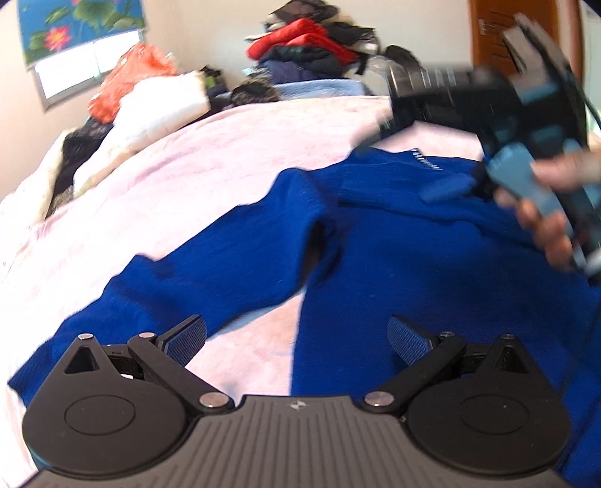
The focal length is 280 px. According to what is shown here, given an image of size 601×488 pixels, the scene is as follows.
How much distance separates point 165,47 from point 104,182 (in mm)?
2445

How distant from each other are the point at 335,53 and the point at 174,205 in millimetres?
1687

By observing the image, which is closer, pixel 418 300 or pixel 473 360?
pixel 473 360

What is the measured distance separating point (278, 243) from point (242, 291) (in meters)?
0.060

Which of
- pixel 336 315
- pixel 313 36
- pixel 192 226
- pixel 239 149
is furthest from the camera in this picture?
pixel 313 36

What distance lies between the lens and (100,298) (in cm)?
22.8

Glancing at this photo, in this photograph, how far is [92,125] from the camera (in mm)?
729

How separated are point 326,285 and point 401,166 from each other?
0.602 feet

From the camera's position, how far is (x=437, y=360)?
7.5 cm

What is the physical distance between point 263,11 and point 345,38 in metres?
0.987

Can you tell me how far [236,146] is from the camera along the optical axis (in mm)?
471

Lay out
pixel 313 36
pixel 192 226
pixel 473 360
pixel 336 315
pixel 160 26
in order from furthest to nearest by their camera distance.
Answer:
pixel 160 26
pixel 313 36
pixel 192 226
pixel 336 315
pixel 473 360

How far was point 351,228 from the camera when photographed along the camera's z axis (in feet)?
0.840

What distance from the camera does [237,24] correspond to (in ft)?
6.297

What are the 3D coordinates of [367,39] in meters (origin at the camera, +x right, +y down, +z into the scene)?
(0.495, -1.497, 1.540)

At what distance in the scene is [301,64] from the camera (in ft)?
4.715

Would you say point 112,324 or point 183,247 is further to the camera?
point 183,247

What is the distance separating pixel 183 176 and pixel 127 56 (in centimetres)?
101.8

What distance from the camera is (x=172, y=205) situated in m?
0.352

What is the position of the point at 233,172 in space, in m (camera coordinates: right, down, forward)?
(-0.094, -0.113, 0.394)

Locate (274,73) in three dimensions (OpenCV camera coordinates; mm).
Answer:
(-141, -1085, 1487)

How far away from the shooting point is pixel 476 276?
18.9 centimetres

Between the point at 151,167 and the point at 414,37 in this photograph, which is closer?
the point at 151,167
